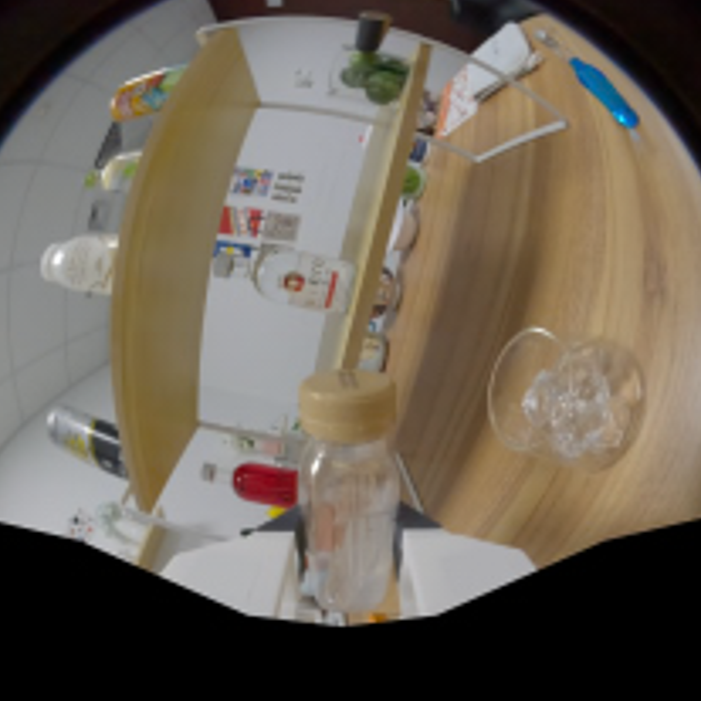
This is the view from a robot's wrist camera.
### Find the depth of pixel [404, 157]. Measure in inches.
6.1 in

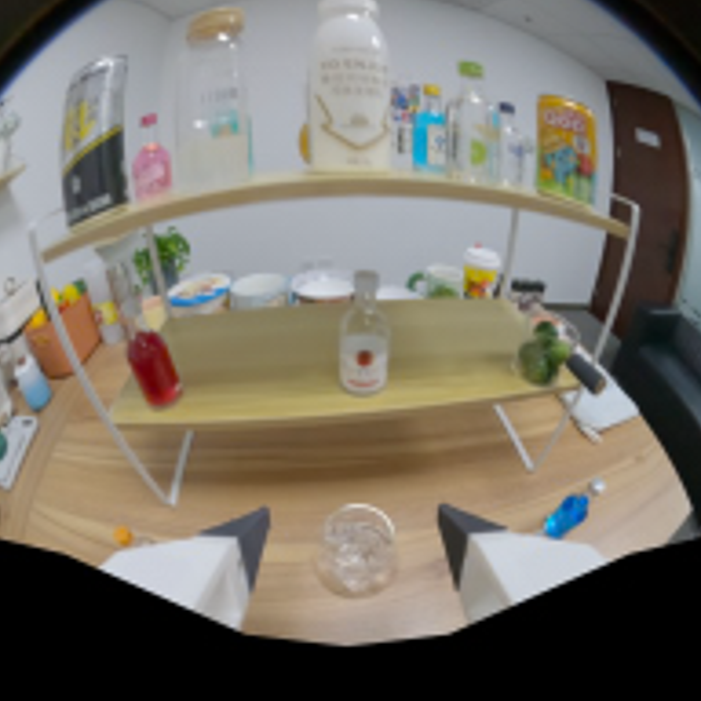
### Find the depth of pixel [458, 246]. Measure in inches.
82.1 in

